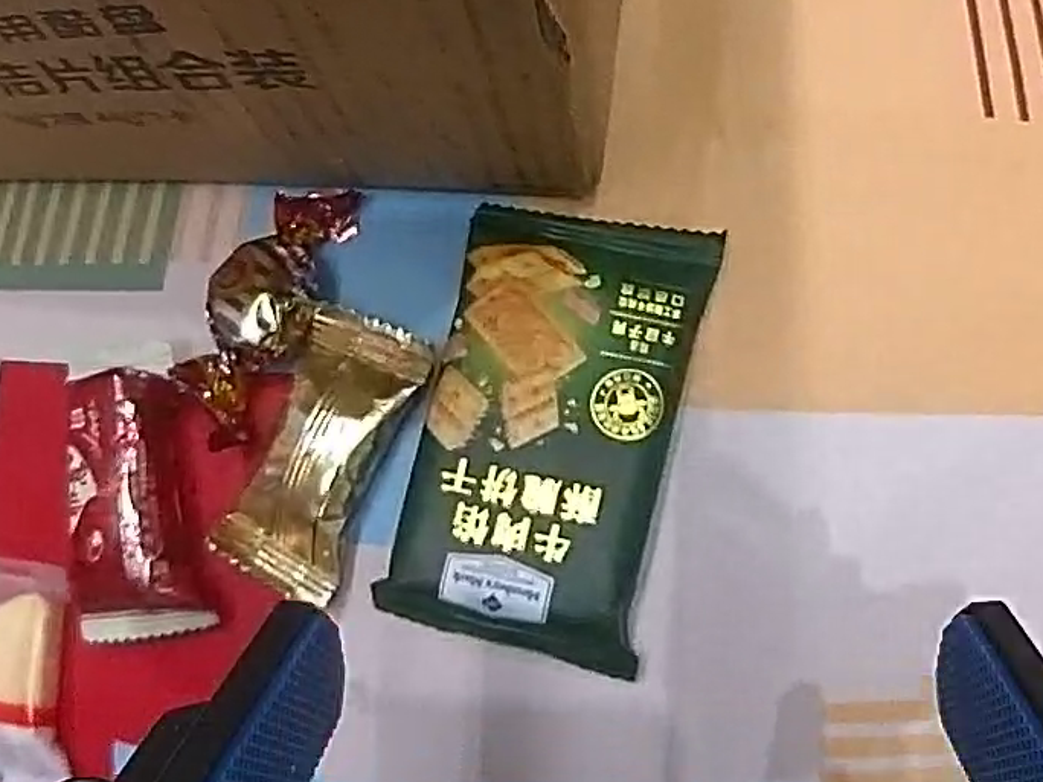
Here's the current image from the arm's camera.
[request] If the robot visits the green cracker packet at x=571, y=337 first and then the gold packet at x=360, y=365, which way does it travel between them, right or left?
[A] right [B] left
[reply] B
[request] In image pixels, stepping by dx = x of the gold packet at x=360, y=365 minus x of the green cracker packet at x=571, y=337 moves you which way, right or left?
[A] left [B] right
[reply] A
